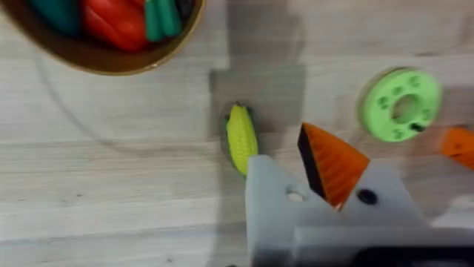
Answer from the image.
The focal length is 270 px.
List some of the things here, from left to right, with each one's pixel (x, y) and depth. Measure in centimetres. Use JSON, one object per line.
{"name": "red toy pepper", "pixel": [121, 23], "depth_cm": 23.1}
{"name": "green plastic toy", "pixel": [163, 18], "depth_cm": 23.7}
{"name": "yellow toy corn", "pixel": [242, 141], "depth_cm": 29.9}
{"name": "green plastic toy", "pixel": [398, 104], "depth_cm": 34.2}
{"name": "orange plastic object", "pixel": [458, 144], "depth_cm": 35.6}

